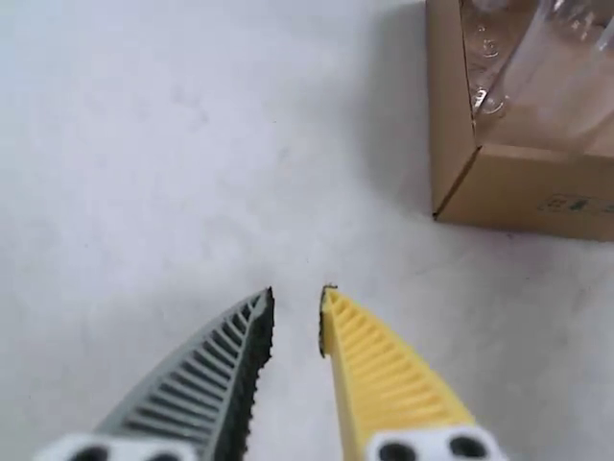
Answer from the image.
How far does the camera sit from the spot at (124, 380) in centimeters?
16.5cm

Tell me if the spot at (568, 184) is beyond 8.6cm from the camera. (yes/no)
yes

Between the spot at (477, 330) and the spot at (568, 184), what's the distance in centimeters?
6.7cm

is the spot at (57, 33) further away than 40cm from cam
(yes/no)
no

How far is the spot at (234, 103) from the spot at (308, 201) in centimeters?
7.3cm

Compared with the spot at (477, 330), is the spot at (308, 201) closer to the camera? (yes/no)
no

